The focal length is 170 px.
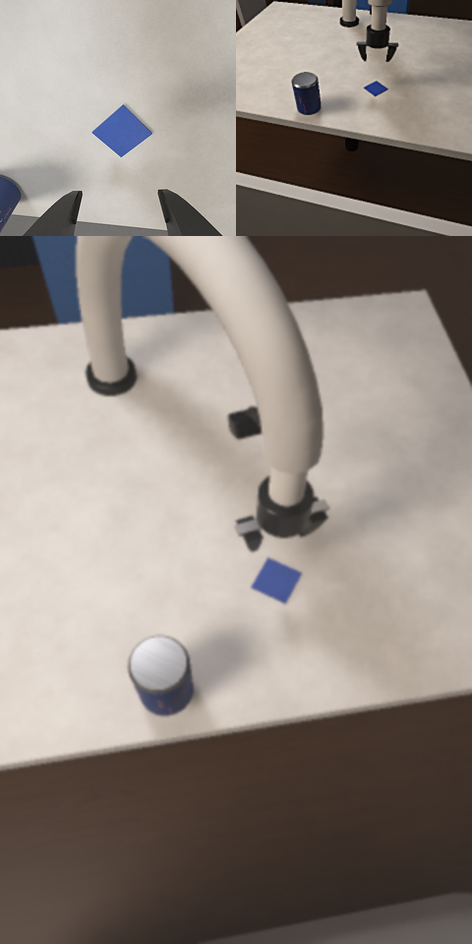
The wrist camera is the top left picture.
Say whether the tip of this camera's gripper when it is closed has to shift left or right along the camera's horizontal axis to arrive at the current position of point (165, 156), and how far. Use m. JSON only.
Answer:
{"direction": "right", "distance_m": 0.068}

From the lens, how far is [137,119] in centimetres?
21.6

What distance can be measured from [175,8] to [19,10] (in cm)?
15.5

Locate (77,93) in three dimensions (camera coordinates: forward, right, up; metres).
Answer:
(0.204, -0.050, 0.030)

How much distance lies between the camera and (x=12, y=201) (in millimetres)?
252

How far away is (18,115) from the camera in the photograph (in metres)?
0.22

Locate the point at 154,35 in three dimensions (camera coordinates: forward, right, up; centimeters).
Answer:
(17.6, 3.9, 8.7)

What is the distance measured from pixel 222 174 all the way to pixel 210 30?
211 millimetres

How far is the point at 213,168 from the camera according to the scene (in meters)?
0.26

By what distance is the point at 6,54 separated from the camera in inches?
7.26

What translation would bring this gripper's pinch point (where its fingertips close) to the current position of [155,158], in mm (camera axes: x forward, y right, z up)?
(114, 54, -1)

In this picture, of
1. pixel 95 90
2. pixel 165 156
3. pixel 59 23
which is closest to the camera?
pixel 59 23

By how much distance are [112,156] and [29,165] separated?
128 mm

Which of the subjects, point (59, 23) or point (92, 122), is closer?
point (59, 23)

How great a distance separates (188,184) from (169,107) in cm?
14.4

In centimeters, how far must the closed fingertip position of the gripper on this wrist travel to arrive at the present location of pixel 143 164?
12.5

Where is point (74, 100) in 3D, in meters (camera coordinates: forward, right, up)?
(0.208, -0.054, 0.021)

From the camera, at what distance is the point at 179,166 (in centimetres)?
25.4

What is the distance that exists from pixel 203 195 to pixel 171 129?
14.8cm

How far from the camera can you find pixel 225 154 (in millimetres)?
245

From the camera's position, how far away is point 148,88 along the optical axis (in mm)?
201

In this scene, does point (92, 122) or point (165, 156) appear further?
point (165, 156)

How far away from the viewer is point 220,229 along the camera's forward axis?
324mm

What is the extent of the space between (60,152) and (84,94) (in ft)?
0.32

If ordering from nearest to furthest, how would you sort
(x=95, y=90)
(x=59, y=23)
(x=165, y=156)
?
(x=59, y=23), (x=95, y=90), (x=165, y=156)

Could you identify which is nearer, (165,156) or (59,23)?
(59,23)
